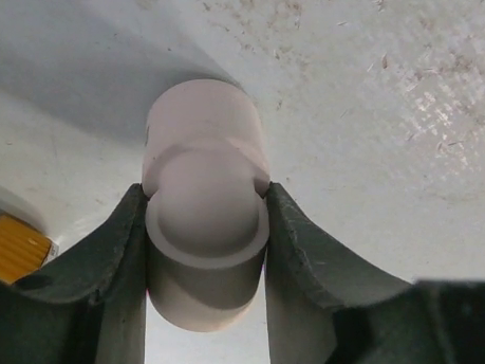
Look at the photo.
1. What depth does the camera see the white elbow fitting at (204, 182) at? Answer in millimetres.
Along the camera's viewing axis, the white elbow fitting at (204, 182) is 114 millimetres out.
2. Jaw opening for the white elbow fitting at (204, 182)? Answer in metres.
Edge to edge, the white elbow fitting at (204, 182) spans 0.030 metres.
